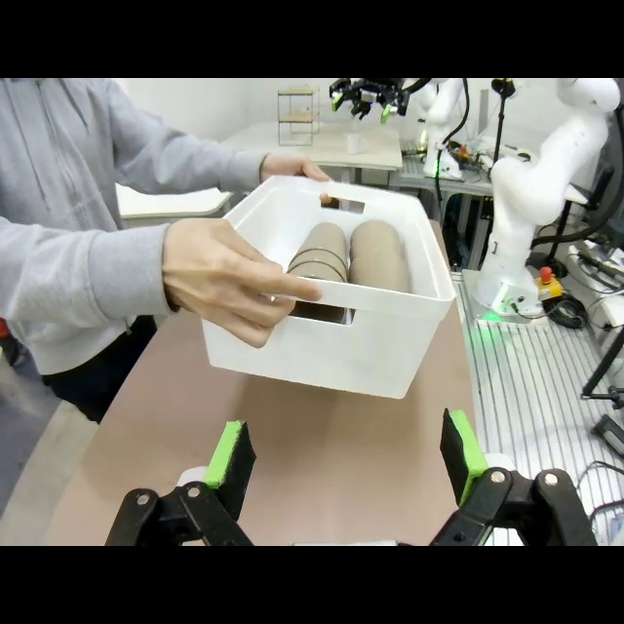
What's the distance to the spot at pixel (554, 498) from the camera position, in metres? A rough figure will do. 0.07 m.
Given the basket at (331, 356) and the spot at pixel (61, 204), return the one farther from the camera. The spot at pixel (61, 204).
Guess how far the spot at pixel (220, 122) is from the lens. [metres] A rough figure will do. 2.58 m.
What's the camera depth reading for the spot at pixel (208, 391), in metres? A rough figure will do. 0.56 m.
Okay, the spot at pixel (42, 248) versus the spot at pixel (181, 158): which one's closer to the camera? The spot at pixel (42, 248).
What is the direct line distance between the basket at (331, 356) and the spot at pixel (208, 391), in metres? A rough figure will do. 0.29 m.
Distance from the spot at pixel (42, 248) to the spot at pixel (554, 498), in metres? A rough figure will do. 0.41 m.
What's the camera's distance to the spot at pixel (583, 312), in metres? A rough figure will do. 0.88 m.
